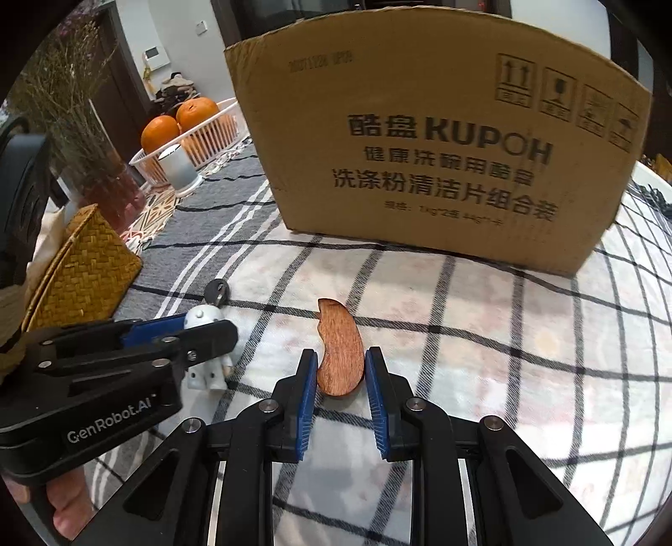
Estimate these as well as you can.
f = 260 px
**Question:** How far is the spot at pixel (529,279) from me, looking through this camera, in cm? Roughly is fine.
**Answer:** 14

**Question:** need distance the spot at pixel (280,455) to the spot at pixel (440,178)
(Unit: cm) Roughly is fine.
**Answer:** 14

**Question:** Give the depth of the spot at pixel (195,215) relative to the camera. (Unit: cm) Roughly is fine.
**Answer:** 26

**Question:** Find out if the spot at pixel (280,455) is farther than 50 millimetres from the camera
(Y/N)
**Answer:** Y

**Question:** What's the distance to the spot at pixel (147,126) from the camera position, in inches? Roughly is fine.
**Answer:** 11

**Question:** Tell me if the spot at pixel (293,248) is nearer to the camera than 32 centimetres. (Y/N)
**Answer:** Y

